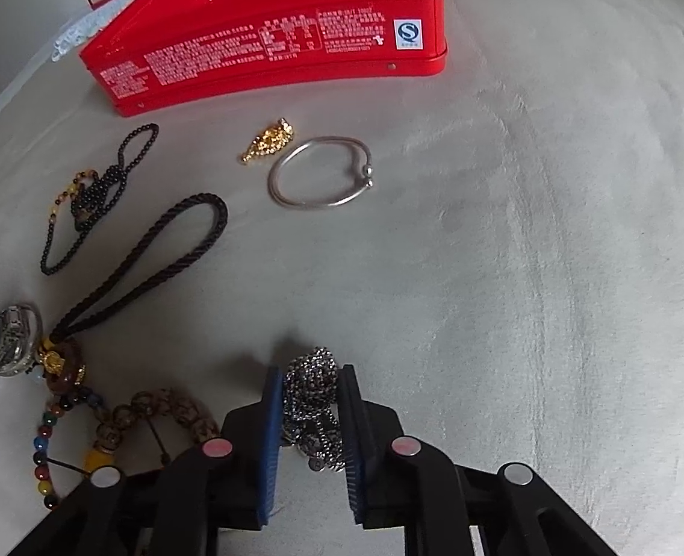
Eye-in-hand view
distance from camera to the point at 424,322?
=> approximately 132 mm
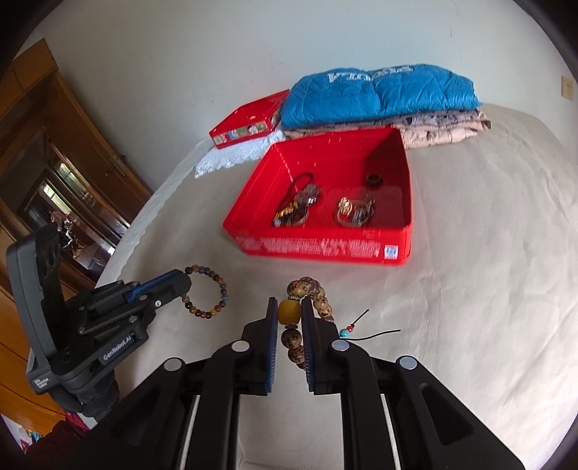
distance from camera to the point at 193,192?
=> approximately 579 mm
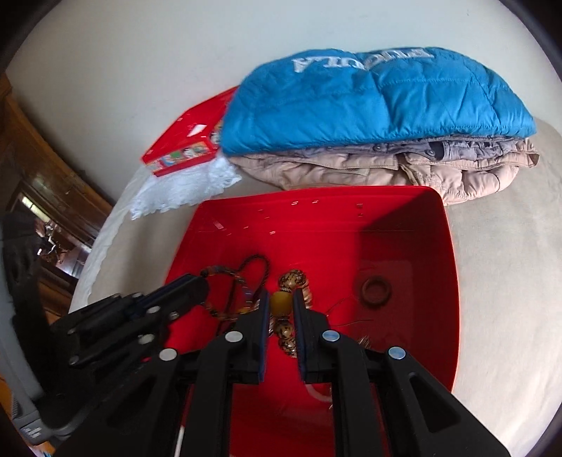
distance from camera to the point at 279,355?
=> approximately 183 mm
